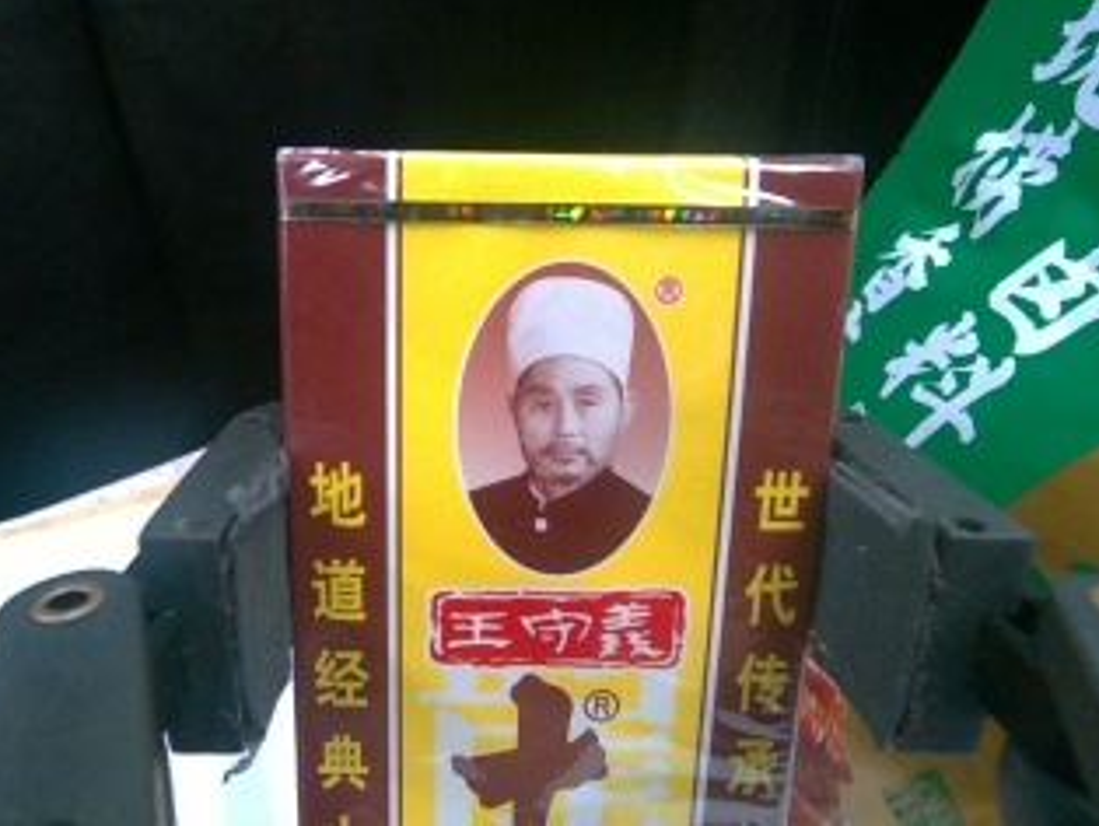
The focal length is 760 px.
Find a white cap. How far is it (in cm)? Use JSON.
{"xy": [572, 320], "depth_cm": 8.1}
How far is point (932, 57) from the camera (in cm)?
112.3
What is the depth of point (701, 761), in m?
0.090
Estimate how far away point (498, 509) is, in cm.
8.5
